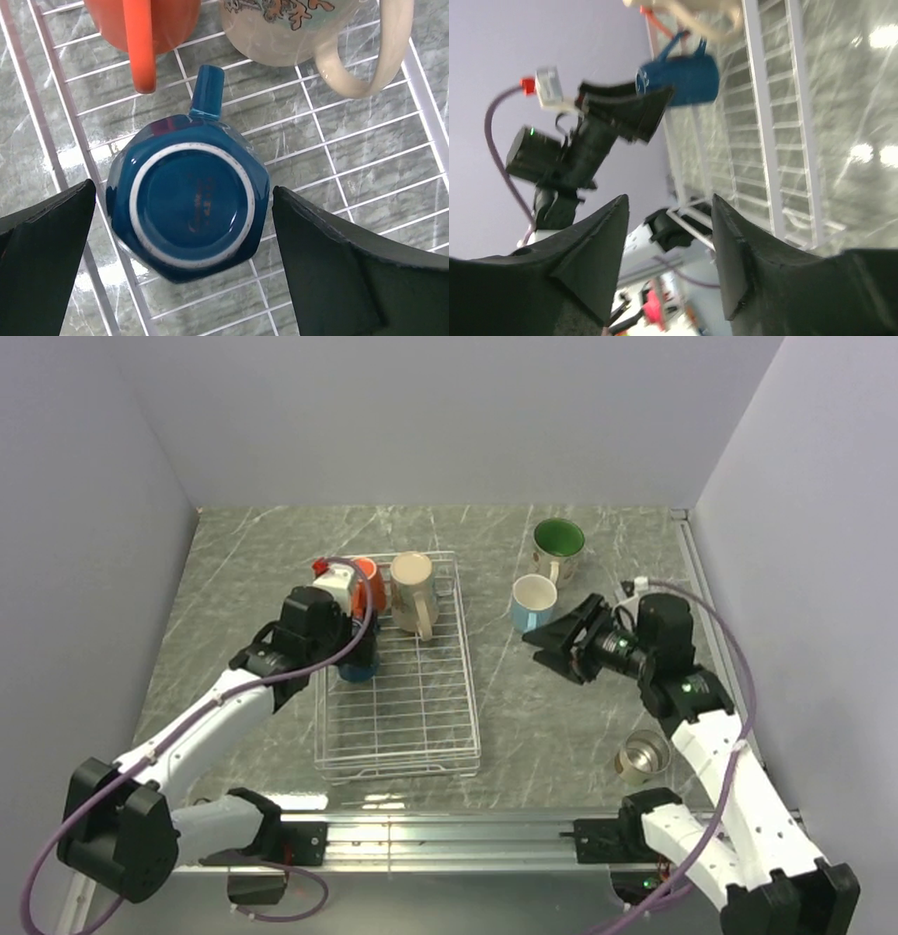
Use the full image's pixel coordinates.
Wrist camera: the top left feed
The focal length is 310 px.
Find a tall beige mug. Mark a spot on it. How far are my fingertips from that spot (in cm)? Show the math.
Where the fingertips would meet: at (183, 191), depth ~ 14.9 cm
Tall beige mug: at (299, 11), depth ~ 16.4 cm
Ahead = object depth - fingertip depth = 16.4 - 14.9 = 1.5 cm
Right of the fingertips ~ 6.1 cm
Down from the fingertips ~ -9.4 cm
Distance = sqrt(ahead**2 + right**2 + down**2) = sqrt(1.5**2 + 6.1**2 + (-9.4)**2) = 11.3 cm
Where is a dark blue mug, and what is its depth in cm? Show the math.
Location: (189, 203)
Edge pixels: (155, 121), (221, 271)
Size in pixels = sqrt((221 - 155)**2 + (271 - 121)**2) = 164 px
Actual size ~ 6.6 cm
Depth = focal length * actual size / size in pixels = 310 * 6.6 / 164 = 12.5 cm
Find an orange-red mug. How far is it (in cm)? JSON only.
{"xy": [138, 4], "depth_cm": 14.6}
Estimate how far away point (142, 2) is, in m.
0.145
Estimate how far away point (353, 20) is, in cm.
28.5
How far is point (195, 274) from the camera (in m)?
0.114
